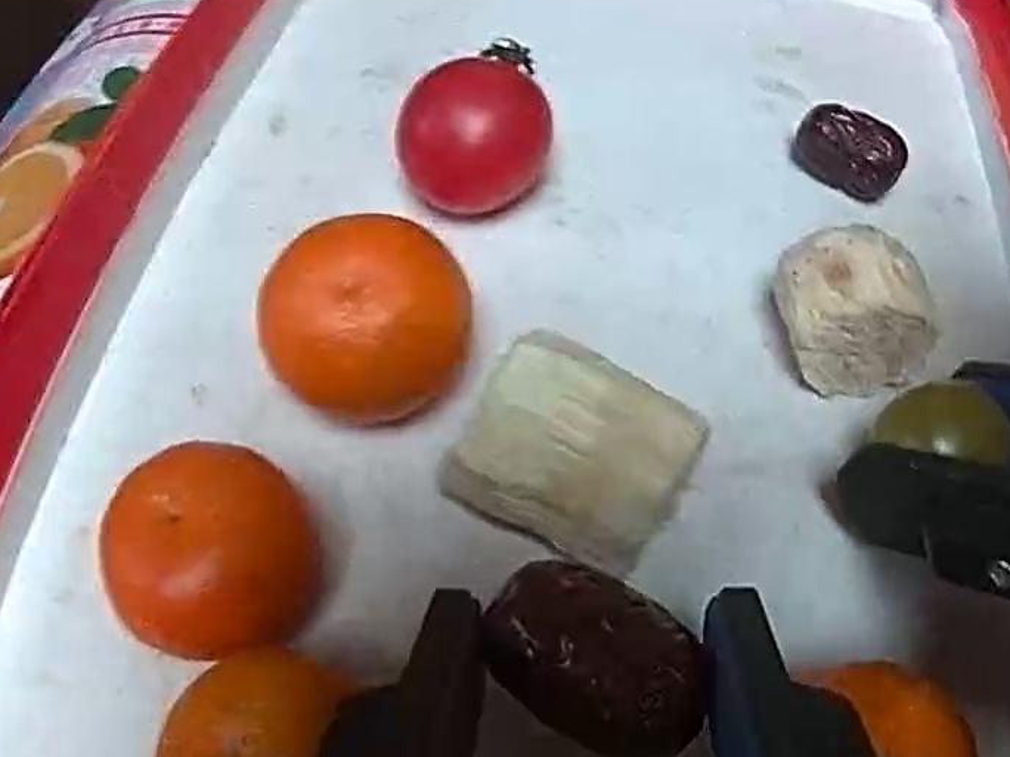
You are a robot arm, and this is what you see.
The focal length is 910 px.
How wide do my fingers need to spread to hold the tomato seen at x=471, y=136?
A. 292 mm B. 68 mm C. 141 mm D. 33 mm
D. 33 mm
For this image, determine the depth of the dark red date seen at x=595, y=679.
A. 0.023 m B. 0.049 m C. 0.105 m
C. 0.105 m
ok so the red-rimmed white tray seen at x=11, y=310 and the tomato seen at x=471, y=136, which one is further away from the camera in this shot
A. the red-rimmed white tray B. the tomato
B. the tomato
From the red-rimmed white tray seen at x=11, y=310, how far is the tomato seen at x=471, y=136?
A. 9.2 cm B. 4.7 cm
A. 9.2 cm
